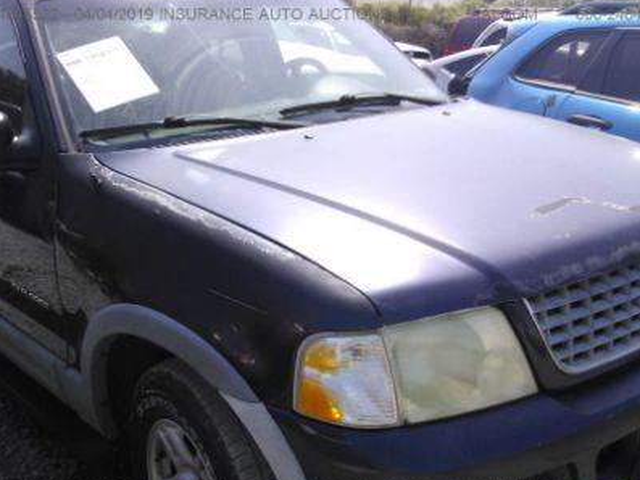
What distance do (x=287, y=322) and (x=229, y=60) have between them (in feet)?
5.04

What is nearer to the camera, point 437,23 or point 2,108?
point 2,108

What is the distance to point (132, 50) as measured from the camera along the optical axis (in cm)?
293

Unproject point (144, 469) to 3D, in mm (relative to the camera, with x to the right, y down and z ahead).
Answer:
(-560, 733, 2504)

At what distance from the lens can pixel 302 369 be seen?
1.85 meters

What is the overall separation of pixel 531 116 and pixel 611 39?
2204 millimetres

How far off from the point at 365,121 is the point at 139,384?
50.8 inches

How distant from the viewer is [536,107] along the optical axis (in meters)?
5.39

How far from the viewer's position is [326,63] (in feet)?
11.3

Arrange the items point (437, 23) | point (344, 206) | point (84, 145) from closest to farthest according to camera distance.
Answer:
point (344, 206) < point (84, 145) < point (437, 23)

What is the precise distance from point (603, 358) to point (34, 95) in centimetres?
200

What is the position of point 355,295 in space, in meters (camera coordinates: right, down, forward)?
(0.08, 0.13, 1.83)

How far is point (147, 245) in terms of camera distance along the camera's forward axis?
2.25 metres

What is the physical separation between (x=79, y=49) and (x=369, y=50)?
134 cm

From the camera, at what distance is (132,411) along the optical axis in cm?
247

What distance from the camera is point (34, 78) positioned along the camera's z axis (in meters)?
2.79

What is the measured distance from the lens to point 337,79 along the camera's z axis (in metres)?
3.36

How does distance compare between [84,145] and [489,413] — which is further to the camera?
[84,145]

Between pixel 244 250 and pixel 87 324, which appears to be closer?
pixel 244 250

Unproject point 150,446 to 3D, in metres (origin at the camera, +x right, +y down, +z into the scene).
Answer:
(-0.52, 0.64, 2.44)

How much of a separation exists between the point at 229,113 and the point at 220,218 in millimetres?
877

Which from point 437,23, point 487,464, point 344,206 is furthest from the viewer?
point 437,23

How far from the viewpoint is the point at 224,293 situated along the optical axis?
78.8 inches
